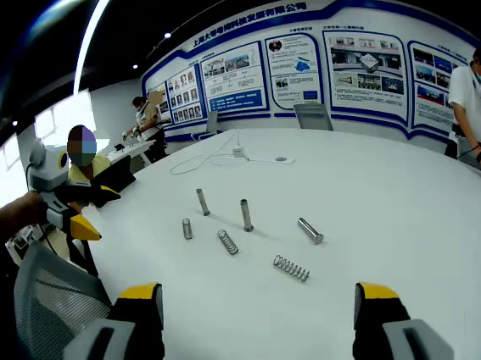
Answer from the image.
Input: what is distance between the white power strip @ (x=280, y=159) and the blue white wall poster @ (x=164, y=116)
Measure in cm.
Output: 410.2
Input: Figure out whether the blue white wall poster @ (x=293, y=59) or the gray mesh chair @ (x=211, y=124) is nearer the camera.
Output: blue white wall poster
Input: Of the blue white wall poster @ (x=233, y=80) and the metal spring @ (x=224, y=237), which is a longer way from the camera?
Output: blue white wall poster
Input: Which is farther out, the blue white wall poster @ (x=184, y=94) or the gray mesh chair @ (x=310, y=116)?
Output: blue white wall poster
